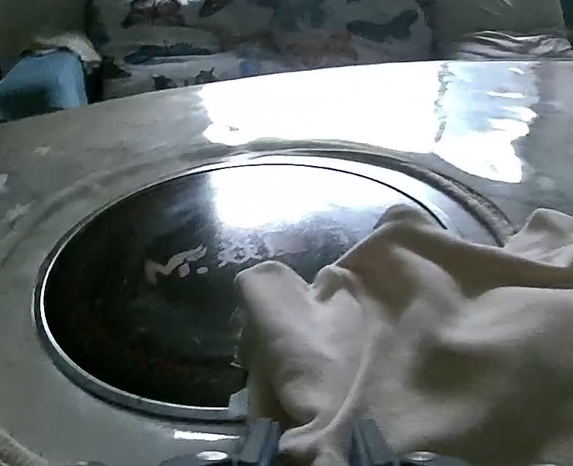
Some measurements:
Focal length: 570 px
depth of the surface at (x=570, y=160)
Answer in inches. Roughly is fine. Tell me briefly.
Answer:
16in or so.
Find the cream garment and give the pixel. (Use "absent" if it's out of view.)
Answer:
(x=526, y=337)
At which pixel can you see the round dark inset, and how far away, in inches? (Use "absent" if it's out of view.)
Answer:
(x=153, y=292), 11in
